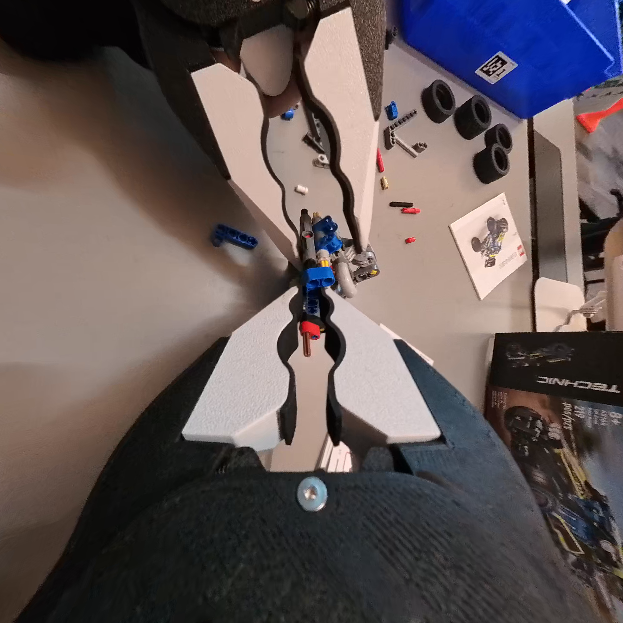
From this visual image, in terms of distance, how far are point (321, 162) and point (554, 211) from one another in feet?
1.511

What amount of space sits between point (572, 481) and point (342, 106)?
14.08 inches

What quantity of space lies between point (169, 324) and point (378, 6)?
0.195 metres

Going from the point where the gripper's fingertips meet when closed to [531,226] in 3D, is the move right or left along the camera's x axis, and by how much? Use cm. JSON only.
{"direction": "right", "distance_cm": 34.6}

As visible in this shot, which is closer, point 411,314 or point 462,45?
point 411,314

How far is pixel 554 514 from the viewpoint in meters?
0.245

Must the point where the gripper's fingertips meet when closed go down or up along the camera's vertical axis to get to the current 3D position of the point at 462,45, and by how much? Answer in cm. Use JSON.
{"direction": "up", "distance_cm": 29.7}

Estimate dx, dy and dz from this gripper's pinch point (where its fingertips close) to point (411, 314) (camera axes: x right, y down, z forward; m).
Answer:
(0.108, 0.018, 0.128)

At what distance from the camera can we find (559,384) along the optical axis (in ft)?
0.874

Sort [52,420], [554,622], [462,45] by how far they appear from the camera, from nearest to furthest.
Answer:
[554,622] < [52,420] < [462,45]

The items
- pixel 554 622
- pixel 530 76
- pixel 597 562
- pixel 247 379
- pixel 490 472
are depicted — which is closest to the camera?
pixel 554 622

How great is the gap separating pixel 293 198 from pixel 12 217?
179 millimetres

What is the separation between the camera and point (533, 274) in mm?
406

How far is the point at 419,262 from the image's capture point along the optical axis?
0.957 feet

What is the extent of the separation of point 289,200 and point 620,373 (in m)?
0.331

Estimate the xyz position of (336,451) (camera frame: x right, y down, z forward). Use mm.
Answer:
(21, 119, 222)

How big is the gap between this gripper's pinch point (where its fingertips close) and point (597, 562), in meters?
0.332

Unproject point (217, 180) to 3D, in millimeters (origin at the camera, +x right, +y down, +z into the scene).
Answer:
(-72, -100, 199)

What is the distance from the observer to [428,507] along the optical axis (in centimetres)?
4.8

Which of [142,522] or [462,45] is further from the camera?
[462,45]

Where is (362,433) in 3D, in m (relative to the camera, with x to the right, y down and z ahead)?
(0.013, 0.031, 0.067)

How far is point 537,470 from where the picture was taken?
0.263 metres

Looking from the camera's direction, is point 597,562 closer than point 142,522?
No

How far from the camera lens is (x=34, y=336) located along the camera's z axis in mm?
147

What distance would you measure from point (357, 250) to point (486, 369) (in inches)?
11.10

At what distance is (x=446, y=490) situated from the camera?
1.98 inches

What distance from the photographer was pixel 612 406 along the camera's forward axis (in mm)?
230
